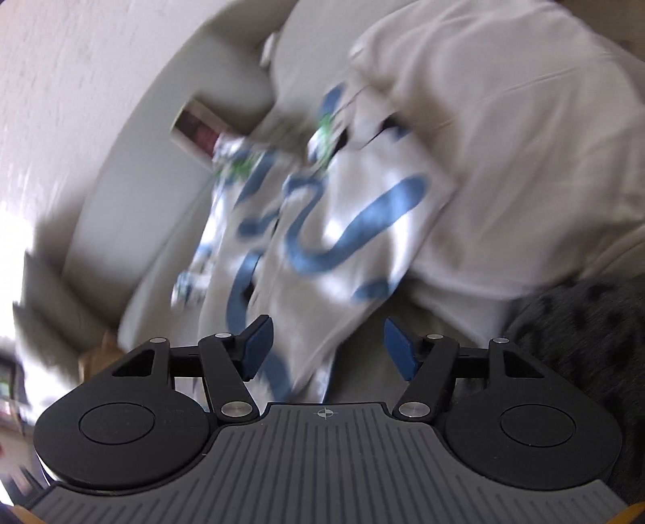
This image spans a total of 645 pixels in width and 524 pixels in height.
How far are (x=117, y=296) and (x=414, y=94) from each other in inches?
37.99

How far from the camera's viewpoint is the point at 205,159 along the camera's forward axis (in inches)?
22.57

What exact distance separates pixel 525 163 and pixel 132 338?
3.230 feet

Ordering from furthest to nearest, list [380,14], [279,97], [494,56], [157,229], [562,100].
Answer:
[157,229]
[279,97]
[380,14]
[494,56]
[562,100]

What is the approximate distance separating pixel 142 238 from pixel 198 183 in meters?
0.24

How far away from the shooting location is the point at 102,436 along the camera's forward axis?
0.04 meters

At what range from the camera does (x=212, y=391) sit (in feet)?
0.21

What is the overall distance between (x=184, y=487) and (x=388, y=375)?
0.804 ft

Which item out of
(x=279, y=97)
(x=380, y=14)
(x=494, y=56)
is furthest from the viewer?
(x=279, y=97)

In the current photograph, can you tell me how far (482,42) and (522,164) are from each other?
0.14m

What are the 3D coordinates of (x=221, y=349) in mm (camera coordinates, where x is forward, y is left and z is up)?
(84, 34, -28)

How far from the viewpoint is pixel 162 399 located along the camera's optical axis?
5.6 centimetres

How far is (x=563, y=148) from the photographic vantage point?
0.520 ft

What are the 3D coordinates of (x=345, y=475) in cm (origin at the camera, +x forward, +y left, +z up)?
(4.0, -0.2, -3.6)

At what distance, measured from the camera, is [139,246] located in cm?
68.8

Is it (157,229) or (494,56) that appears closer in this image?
(494,56)

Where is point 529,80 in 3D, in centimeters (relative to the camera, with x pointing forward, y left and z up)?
(17.5, -16.3, 14.5)

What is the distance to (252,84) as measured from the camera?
1.670 feet

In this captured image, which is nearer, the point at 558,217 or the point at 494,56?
the point at 558,217

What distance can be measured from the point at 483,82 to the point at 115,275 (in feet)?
3.16

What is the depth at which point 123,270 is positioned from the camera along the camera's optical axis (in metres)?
0.72

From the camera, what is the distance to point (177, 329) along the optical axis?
57.3 centimetres
